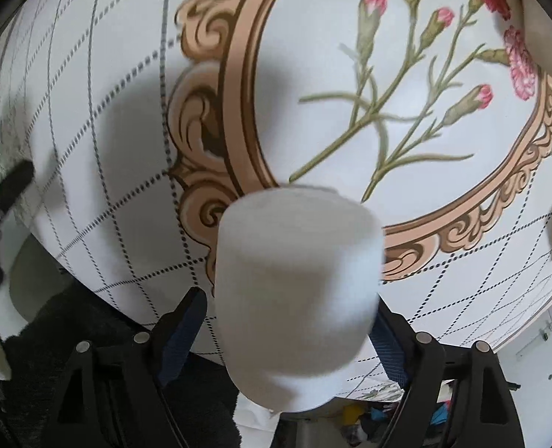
(1) Checking: how far is pixel column 146, row 222 from my camera right now?
Solution: Close to 4.0 in.
(2) Pixel column 333, row 169 vs pixel column 175, row 279: is the first one nearer the camera?
Solution: yes
(3) If you measured straight from pixel column 359, row 173 to pixel column 400, row 159 with a ruler, what would you get?
Solution: Straight line: 0.7 in.
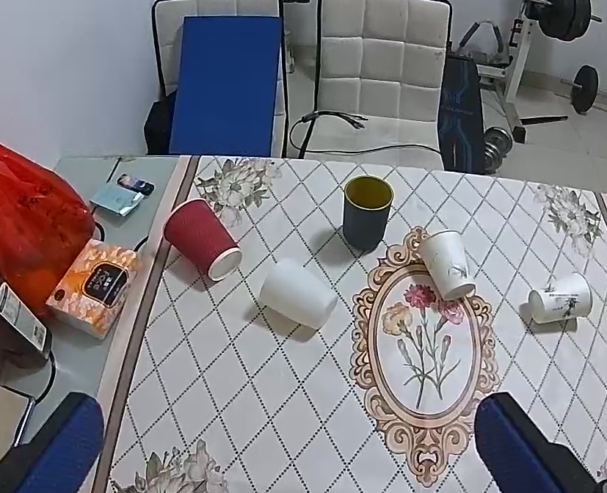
(4) Checking: how far is pixel column 376, row 232 from my camera right now?
Solution: Close to 28.0 in.
(5) Pixel column 595, row 443 vs pixel column 449, row 89: is the first one nearer the camera?
Solution: yes
(6) If you measured straight from pixel column 181, row 351 to pixel column 554, row 124 with a ruler, what would you get?
Solution: Straight line: 98.1 in.
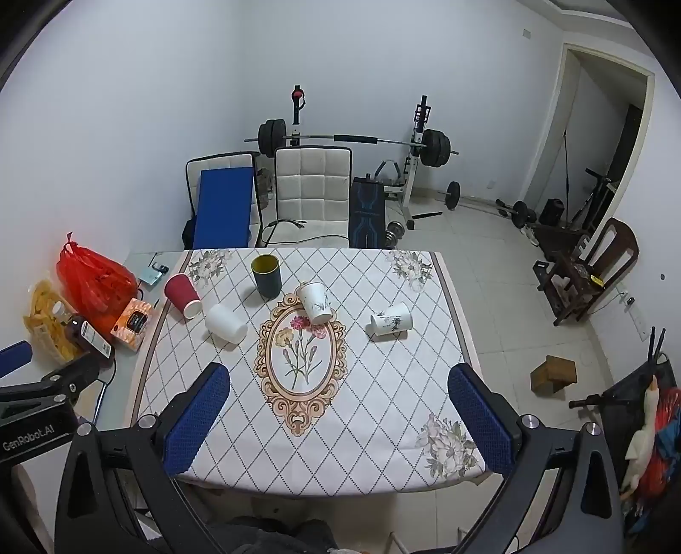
(7) Checking: how far is pixel column 448, row 88 from my camera right now?
Solution: Close to 67.8 in.
(8) Pixel column 436, row 301 vs pixel column 199, row 184: is the first one nearer the camera?
Solution: yes
(9) If you measured straight from pixel column 299, row 261 to pixel column 284, row 455 with a ruler, what would you get?
Solution: Straight line: 22.5 in.
